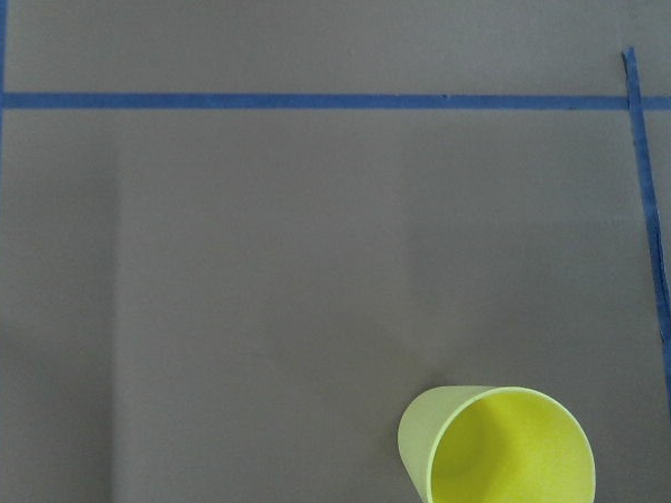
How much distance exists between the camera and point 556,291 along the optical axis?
324mm

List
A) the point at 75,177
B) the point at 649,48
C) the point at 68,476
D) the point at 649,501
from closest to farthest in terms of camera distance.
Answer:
the point at 68,476, the point at 75,177, the point at 649,501, the point at 649,48

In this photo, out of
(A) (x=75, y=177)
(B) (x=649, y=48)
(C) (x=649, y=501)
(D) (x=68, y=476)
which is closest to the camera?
(D) (x=68, y=476)

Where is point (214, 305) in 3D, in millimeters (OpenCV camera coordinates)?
(-68, 30, 291)

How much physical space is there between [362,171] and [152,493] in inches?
8.38

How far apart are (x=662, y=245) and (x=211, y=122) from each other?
296mm

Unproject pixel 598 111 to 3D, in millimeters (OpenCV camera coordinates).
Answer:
(174, -93, 347)

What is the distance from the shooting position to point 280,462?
285 millimetres

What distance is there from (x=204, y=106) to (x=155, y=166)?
0.150 ft

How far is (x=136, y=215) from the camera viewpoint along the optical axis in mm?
291

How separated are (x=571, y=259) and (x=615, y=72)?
5.29 inches

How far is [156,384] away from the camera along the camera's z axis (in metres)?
0.281

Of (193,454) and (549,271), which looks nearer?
(193,454)

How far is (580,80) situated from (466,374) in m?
0.209

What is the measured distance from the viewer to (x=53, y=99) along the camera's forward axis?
293mm

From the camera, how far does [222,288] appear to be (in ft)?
0.961

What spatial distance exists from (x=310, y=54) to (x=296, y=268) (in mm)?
133

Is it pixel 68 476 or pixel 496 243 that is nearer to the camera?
pixel 68 476

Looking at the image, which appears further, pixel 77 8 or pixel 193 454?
pixel 77 8

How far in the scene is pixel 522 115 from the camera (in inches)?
13.28

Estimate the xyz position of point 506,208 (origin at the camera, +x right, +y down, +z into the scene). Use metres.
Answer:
(0.107, -0.027, 0.327)

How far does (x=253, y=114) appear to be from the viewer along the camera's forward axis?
12.20 inches

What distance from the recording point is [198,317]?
0.948 ft
